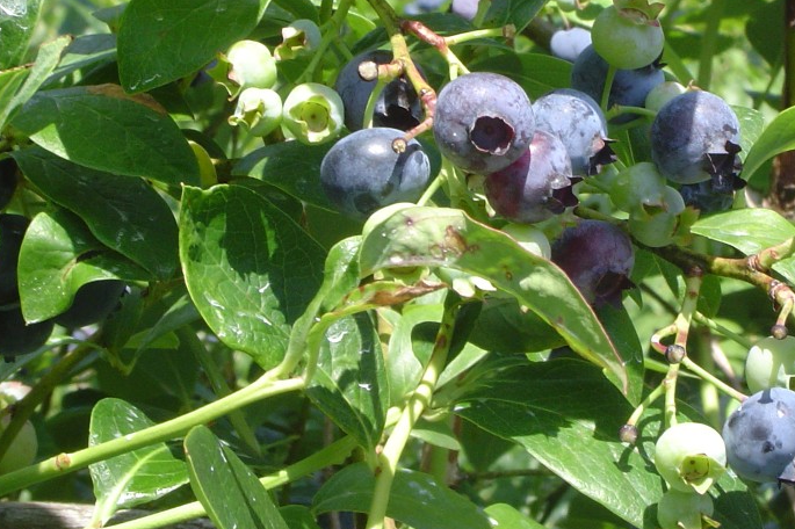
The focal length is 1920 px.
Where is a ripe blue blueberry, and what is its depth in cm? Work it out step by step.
Pixel: (373, 171)
Endpoints: (322, 181), (428, 159)
Size in the image = √((428 − 322)² + (181 − 159)²) = 108 px
Real size ≈ 1.5 cm
Depth = focal length × real size / size in the image = 1920 × 1.5 / 108 = 26.7 cm
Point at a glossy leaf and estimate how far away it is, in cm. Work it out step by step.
Pixel: (496, 267)
Endpoints: (383, 219), (626, 371)
Size in the image = √((626 − 383)² + (371 − 219)²) = 287 px
Real size ≈ 3.5 cm
Depth = focal length × real size / size in the image = 1920 × 3.5 / 287 = 23.4 cm
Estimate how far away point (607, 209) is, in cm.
28.7
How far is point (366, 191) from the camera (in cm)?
26.2
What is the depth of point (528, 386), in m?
0.300
